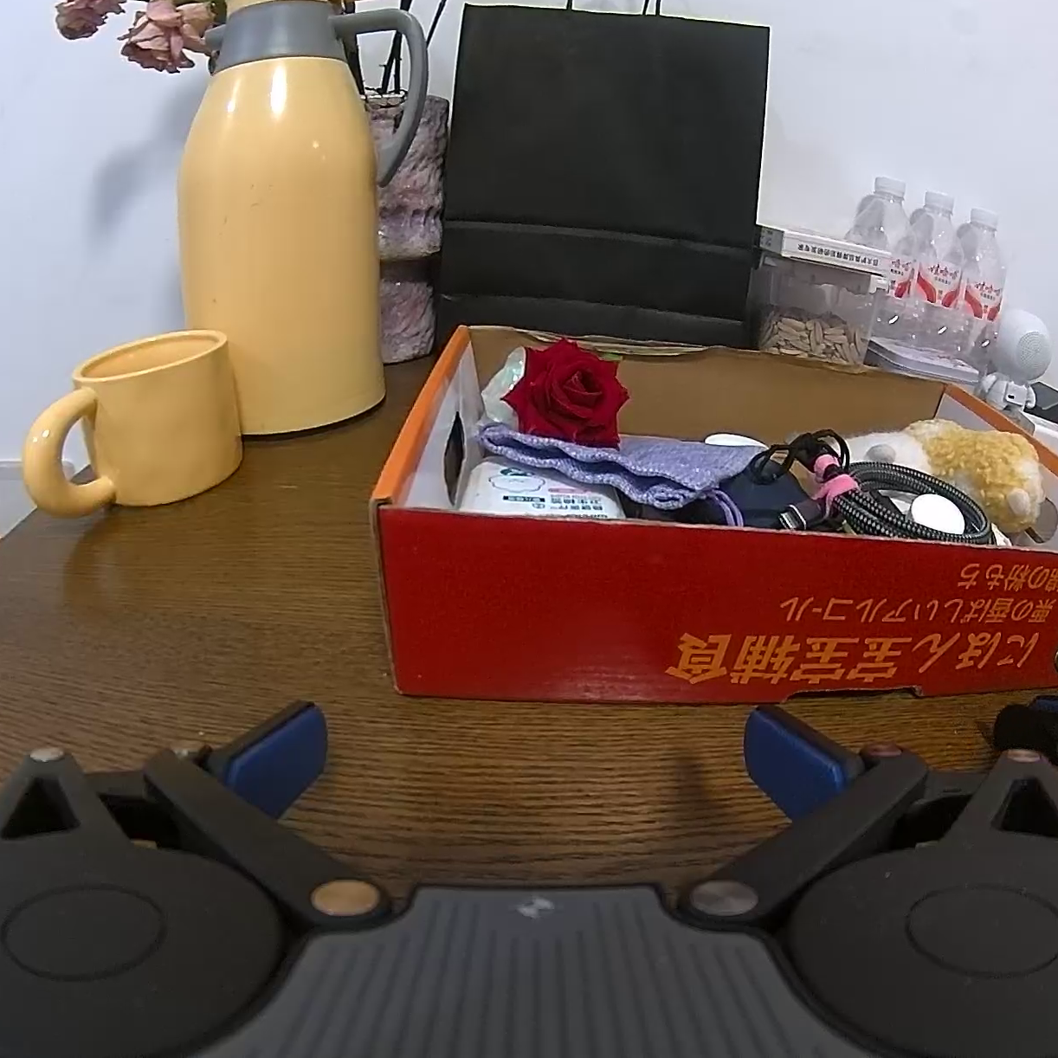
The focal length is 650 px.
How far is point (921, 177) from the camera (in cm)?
49.6
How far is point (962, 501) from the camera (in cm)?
26.0
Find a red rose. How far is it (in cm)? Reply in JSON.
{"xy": [571, 395], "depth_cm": 29.0}
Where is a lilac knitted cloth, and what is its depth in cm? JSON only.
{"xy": [663, 474], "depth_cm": 22.7}
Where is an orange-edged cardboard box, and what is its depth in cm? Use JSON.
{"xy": [634, 610], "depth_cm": 18.2}
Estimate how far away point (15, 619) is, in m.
0.220
